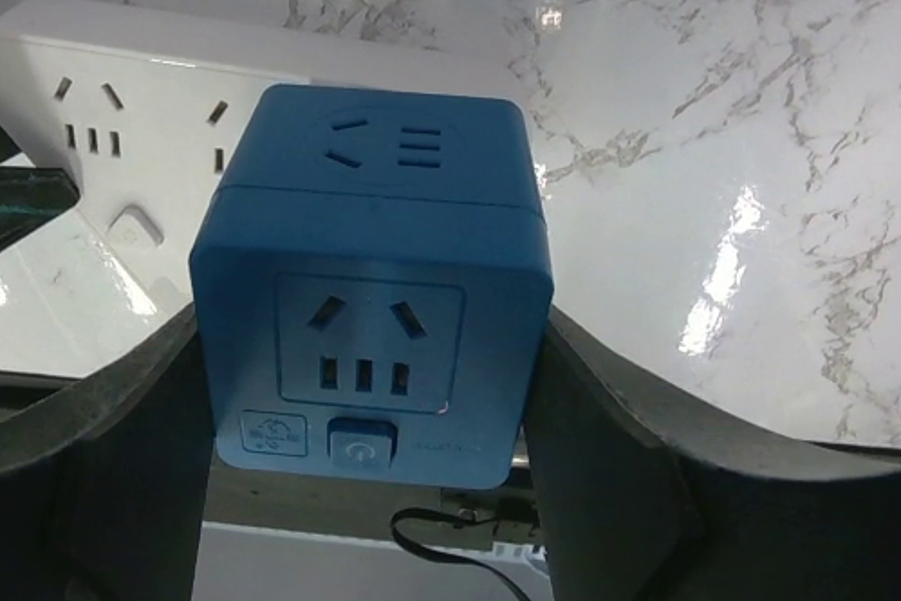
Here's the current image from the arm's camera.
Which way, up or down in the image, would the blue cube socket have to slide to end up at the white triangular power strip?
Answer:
up
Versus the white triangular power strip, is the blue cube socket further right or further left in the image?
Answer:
right
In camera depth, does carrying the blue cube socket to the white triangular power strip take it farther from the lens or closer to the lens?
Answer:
farther
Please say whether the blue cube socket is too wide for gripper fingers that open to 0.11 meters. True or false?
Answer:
false
